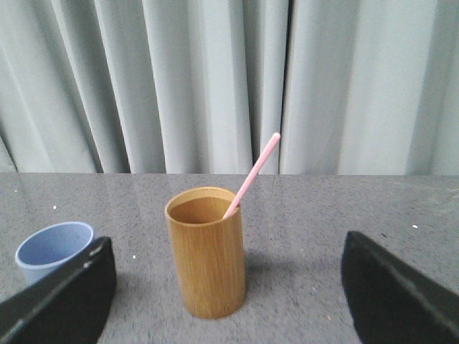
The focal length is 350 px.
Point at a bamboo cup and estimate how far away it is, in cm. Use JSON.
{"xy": [208, 246], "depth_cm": 35.6}
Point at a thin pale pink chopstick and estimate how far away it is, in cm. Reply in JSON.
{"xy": [276, 136], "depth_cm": 33.2}
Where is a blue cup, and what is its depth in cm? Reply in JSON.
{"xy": [58, 243], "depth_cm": 41.4}
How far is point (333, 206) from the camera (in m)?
0.591
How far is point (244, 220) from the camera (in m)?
0.573
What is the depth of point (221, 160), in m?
0.734
